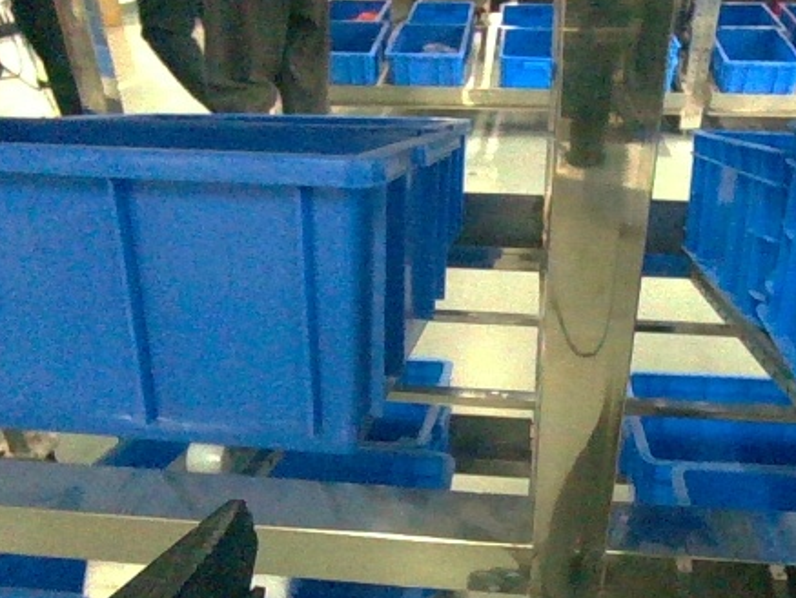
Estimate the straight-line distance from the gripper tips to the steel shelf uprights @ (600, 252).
The gap is 8.4 inches.
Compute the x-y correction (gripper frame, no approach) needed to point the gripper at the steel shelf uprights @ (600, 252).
It's 1.3 inches to the right and 2.0 inches down.
